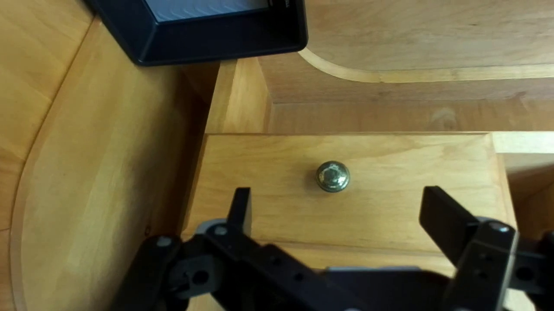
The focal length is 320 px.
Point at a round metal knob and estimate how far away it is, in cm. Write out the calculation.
Position in the image: (333, 176)
Edge pixels: (316, 176), (349, 176)
Apparent span = 349 - 316 = 33 px
Actual span ≈ 2.2 cm
Depth = focal length × actual span / apparent span = 320 × 2.2 / 33 = 21.3 cm
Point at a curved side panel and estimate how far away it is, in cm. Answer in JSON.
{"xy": [86, 194], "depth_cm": 26.2}
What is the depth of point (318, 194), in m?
0.214
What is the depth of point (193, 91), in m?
0.424
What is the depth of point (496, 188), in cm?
19.9
